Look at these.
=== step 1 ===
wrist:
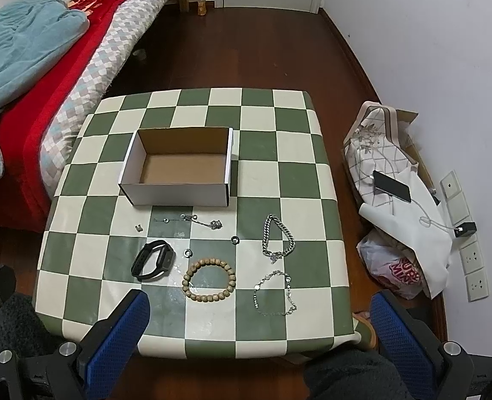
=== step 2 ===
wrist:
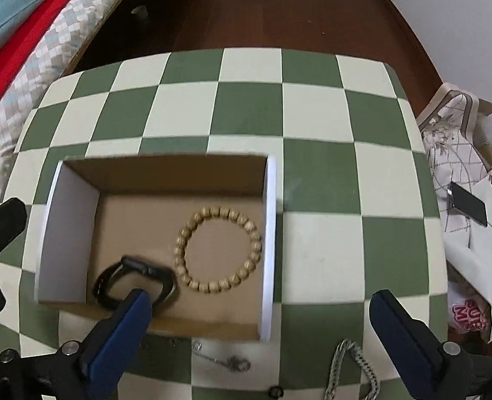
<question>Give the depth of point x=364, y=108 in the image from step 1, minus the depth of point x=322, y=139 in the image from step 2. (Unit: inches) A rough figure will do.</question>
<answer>22 inches</answer>
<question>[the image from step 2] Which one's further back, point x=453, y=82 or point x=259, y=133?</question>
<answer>point x=453, y=82</answer>
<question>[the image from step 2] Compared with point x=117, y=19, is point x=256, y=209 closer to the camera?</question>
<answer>yes</answer>
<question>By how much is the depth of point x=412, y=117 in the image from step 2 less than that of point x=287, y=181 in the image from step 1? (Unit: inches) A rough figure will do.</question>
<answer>8 inches</answer>
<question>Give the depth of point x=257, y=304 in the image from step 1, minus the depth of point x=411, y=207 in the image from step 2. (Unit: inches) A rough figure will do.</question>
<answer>6 inches</answer>
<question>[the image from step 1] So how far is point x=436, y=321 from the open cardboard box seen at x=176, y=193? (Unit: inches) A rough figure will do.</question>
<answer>39 inches</answer>
